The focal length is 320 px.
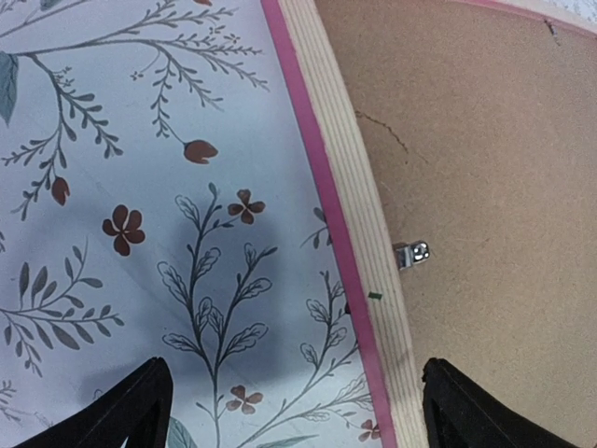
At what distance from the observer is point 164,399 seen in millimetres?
88

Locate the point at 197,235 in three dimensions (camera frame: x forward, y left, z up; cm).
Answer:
(10.9, 3.5, -0.6)

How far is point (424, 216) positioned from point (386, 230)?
0.02 m

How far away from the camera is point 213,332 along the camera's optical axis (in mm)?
109

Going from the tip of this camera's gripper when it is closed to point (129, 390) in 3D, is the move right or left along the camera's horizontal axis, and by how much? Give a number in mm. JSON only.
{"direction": "left", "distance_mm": 45}

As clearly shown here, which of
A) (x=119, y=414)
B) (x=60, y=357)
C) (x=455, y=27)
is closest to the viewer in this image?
(x=119, y=414)

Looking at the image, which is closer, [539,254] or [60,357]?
[60,357]

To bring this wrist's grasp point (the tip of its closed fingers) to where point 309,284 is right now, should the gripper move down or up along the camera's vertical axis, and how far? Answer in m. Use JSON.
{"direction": "up", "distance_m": 0.028}

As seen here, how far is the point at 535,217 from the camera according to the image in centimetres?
13.0

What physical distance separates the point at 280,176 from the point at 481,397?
9.7 centimetres

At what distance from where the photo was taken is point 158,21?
0.11m

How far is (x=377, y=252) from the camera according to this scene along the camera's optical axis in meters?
0.10

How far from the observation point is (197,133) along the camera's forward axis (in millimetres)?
109

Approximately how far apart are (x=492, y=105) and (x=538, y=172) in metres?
0.04

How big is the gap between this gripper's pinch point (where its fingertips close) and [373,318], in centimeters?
3.3

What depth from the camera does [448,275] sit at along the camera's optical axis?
11.6 cm

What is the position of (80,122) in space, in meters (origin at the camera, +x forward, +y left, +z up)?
(0.099, 0.082, 0.037)

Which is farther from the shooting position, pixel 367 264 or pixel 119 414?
pixel 367 264

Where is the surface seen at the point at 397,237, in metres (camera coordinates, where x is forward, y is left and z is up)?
(0.112, -0.037, -0.007)

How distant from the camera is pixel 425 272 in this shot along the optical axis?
0.374 ft

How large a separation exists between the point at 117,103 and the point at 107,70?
0.053 feet

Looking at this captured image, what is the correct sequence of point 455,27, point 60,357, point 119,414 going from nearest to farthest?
point 119,414
point 60,357
point 455,27

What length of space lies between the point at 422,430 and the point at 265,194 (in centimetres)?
11.7

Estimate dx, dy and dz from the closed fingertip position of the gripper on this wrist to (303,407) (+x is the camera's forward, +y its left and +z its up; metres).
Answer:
(0.022, -0.003, -0.025)

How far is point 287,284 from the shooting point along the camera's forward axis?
115 mm

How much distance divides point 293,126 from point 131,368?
0.11 meters
